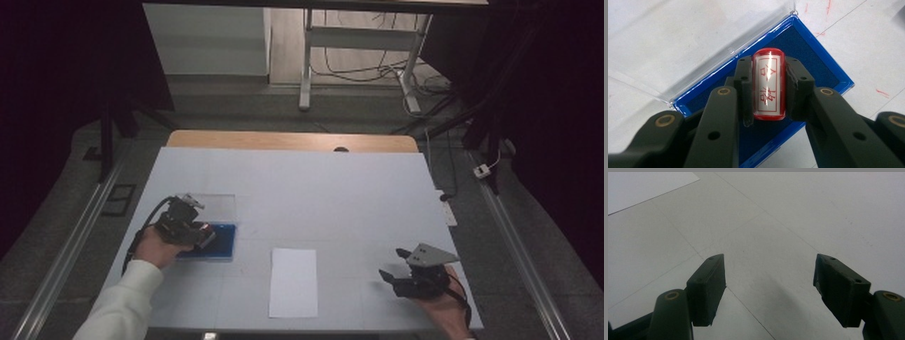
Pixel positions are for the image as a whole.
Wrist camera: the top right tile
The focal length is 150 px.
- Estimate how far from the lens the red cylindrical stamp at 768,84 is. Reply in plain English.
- It's 10.0 cm away.
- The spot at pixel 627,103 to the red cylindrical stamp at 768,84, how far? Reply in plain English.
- Best guess: 13.3 cm.
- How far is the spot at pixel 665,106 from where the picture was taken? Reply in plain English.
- Around 14.0 cm.
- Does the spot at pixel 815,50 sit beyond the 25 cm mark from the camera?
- no
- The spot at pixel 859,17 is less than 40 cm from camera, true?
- yes
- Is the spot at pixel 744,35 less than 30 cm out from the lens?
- yes
